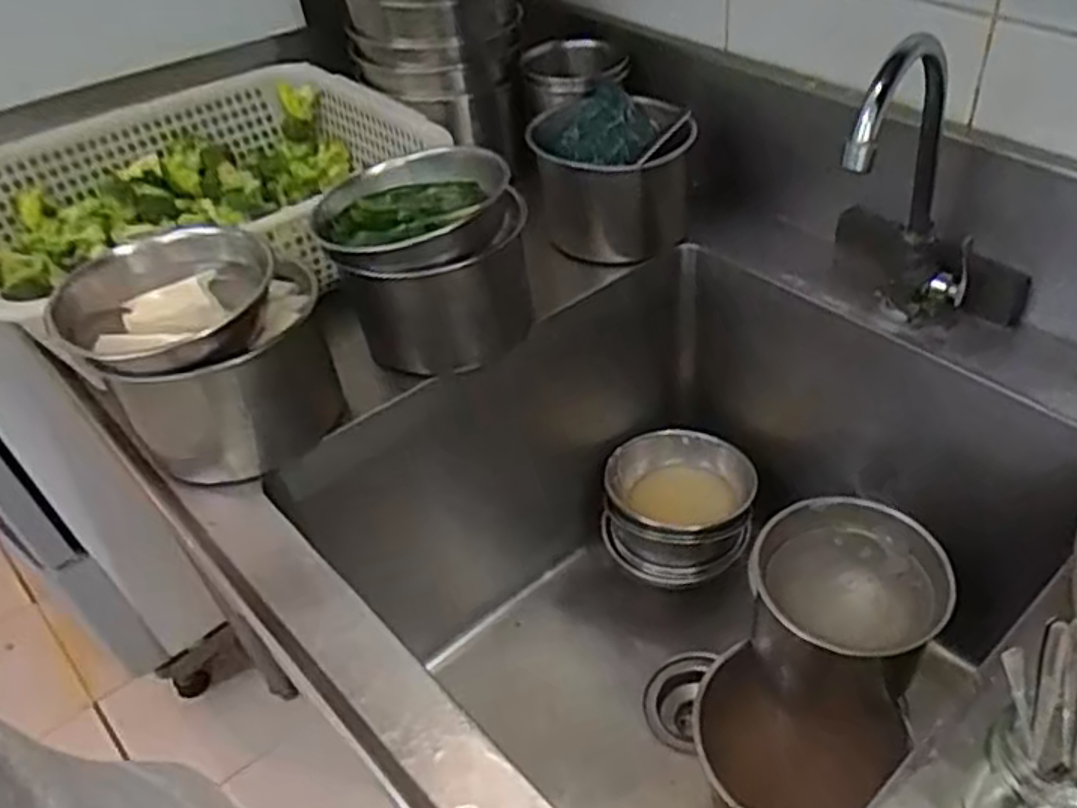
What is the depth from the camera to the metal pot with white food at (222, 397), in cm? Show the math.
Opposite edges: (109, 408), (315, 275)
Real size across the view ≈ 18.8 cm
Size in pixels = sqrt((315 - 109)^2 + (408 - 275)^2) = 245 px
Focal length ≈ 860 px
Distance = focal length * real size / size in pixels = 860 * 18.8 / 245 = 66.0 cm
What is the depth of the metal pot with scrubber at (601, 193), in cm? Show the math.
Opposite edges: (525, 137), (698, 137)
Real size across the view ≈ 18.4 cm
Size in pixels = 698 - 525 = 173 px
Distance = focal length * real size / size in pixels = 860 * 18.4 / 173 = 91.5 cm
